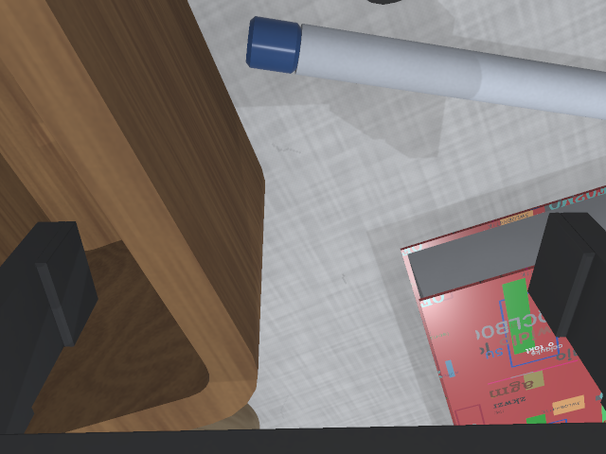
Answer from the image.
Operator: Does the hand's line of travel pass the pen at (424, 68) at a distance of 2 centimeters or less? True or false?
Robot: False.
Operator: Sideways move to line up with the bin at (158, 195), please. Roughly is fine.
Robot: 2 centimeters to the left.
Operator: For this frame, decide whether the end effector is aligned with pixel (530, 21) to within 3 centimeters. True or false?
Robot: False.
